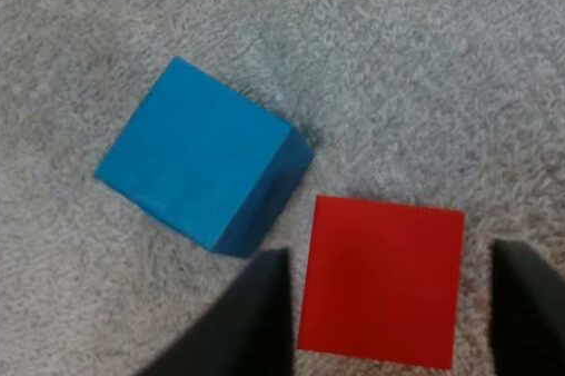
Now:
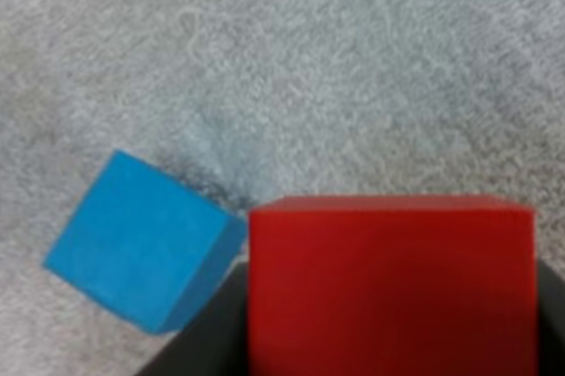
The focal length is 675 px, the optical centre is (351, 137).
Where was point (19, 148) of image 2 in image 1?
[75, 73]
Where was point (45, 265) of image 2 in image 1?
[96, 176]
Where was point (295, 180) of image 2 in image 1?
[361, 107]
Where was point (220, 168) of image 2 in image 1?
[282, 95]
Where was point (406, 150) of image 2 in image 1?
[483, 75]
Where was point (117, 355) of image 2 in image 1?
[170, 289]
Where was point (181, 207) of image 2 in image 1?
[242, 115]
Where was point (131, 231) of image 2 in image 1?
[189, 140]
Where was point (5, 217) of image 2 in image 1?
[59, 143]
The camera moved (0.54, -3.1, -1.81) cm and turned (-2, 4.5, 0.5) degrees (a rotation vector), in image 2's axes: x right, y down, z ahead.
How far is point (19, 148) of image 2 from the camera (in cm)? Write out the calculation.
Same point in image 1: (75, 73)
Lens distortion: small
Without the rotation = (75, 73) rotated by (2, -4.5, -0.5) degrees = (9, 49)
Disparity in y = 49 - 148 = -99 px
Pixels from centre = 49 - 137 = -88 px
Depth = (focal length * move down - pixels from centre * move ahead) / disparity = (675 * (-3.1) - (-88) * (-1.81)) / (-99) = (-2092.5 - 159.28) / (-99) = -2251.78 / (-99) = 22.7 cm
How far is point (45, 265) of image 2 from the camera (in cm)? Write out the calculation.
Same point in image 1: (96, 176)
Lens distortion: small
Without the rotation = (96, 176) rotated by (2, -4.5, -0.5) degrees = (34, 156)
Disparity in y = 156 - 265 = -109 px
Pixels from centre = 156 - 137 = 19 px
Depth = (focal length * move down - pixels from centre * move ahead) / disparity = (675 * (-3.1) - 19 * (-1.81)) / (-109) = (-2092.5 - (-34.39)) / (-109) = -2058.11 / (-109) = 18.9 cm
